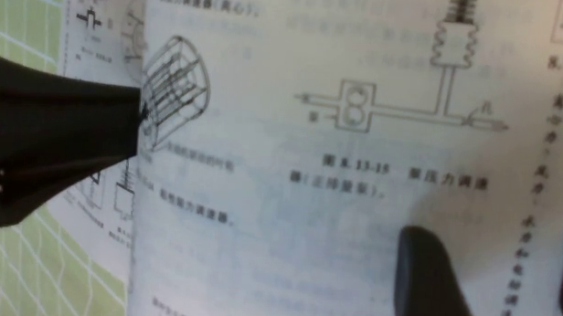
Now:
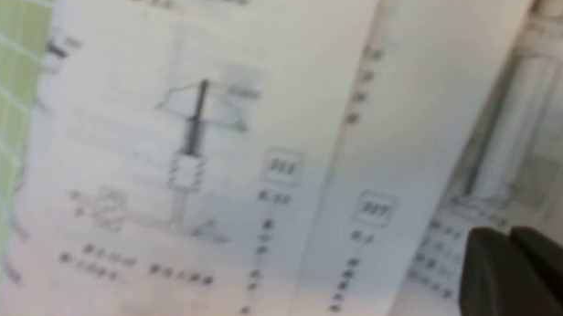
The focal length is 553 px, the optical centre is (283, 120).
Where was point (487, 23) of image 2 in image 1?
out of view
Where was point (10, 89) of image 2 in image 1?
[26, 38]
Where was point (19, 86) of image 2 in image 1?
[36, 32]
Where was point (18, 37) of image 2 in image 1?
out of view
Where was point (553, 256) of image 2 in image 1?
on the gripper
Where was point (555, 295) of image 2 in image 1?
on the gripper
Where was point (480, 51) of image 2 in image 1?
out of view
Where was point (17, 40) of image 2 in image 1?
out of view
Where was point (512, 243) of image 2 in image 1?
on the gripper
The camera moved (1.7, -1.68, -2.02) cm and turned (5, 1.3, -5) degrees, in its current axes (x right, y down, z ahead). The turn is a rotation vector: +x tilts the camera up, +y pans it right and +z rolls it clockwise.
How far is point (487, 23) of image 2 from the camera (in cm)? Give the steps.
Same point in image 1: out of view, so can't triangulate
Depth by eye ~ 13.7 cm
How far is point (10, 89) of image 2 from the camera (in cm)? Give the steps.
Same point in image 1: (26, 38)
Lens distortion: small
Without the rotation = (26, 38) rotated by (-5, -1.3, 5) degrees = (20, 64)
Parallax in y = 64 - 89 = -25 px
Pixels from centre = 64 - 120 = -56 px
Depth = (focal length * move down - pixels from centre * move ahead) / parallax = (553 * (-1.68) - (-56) * (-2.02)) / (-25) = (-929.04 - 113.12) / (-25) = -1042.16 / (-25) = 41.7 cm
